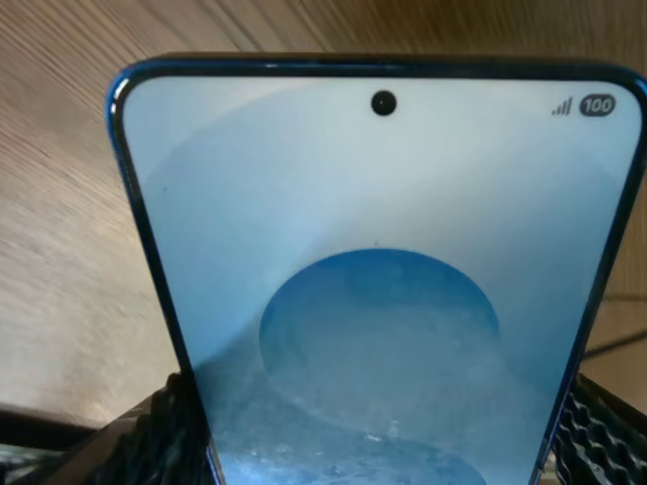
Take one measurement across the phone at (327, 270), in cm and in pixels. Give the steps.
Actual size ≈ 7.5 cm
Edges: (151, 270), (609, 270)
Size in the image = 609 - 151 = 458 px
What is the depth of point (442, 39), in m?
0.11
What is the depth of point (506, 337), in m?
0.08
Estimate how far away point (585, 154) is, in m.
0.06
